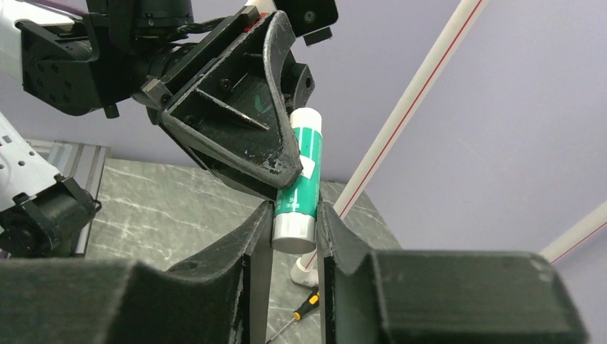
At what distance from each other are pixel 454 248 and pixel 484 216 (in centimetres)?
10.5

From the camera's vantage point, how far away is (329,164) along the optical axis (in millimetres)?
944

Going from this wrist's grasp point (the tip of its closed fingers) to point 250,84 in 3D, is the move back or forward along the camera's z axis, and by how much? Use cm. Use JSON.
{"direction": "forward", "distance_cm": 3.5}

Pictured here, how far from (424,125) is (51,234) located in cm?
80.6

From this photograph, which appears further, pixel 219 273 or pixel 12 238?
pixel 12 238

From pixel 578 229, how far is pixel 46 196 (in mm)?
779

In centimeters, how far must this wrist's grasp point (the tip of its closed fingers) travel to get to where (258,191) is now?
2.5

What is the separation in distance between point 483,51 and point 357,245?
0.803 m

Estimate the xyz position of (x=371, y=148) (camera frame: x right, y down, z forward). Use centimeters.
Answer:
(8.9, -3.1, 44.0)

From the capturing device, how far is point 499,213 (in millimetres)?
643

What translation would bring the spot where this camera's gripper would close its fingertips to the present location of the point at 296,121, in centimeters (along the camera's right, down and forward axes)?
(-0.1, -4.4, 1.3)

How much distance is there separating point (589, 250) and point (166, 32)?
68.7 centimetres

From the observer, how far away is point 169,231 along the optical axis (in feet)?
1.900

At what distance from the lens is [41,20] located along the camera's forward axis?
0.247 m

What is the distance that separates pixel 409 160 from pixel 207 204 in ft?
1.806

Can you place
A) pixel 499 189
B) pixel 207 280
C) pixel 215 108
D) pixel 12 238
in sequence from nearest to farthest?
pixel 207 280 → pixel 215 108 → pixel 12 238 → pixel 499 189

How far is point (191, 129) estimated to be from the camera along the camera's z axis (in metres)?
0.164

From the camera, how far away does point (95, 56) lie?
0.754ft

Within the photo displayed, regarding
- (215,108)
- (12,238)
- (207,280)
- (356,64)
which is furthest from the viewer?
(356,64)

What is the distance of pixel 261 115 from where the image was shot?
0.547ft

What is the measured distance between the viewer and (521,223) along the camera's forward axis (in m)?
0.605

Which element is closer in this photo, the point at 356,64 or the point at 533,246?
the point at 533,246

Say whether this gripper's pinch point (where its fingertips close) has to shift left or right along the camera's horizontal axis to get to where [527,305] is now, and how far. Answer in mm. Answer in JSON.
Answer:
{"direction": "right", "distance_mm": 27}

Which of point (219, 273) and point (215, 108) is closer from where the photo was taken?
point (219, 273)

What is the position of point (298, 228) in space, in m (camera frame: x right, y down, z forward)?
(-0.004, 0.024, 0.127)

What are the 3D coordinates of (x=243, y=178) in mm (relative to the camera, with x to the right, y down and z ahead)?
(-35, 4, 167)

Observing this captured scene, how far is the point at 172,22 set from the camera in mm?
224
